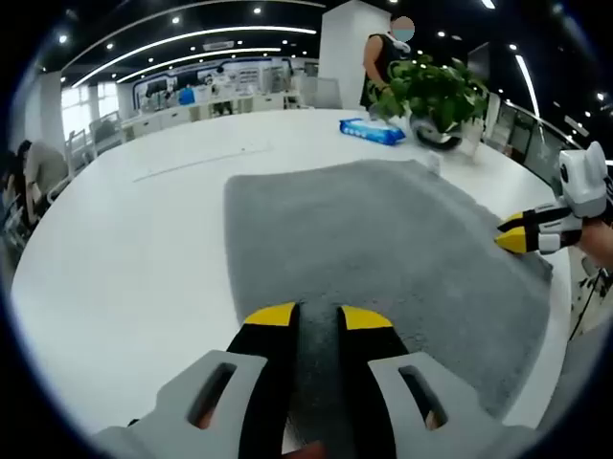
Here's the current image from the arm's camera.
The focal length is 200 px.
What's nearer the camera in this picture, the grey towel at 383,249 or point 400,87?
[1] the grey towel at 383,249
[2] point 400,87
1
Between the grey towel at 383,249 and point 373,191, how far is it?
[1] 4.8 centimeters
[2] 9.2 centimeters
[3] 17.3 centimeters
2
If I'm looking through this camera, how far away is point 448,80?
[1] 18.0 centimeters
[2] 70.7 centimeters
[3] 9.1 centimeters
[4] 35.6 centimeters
4
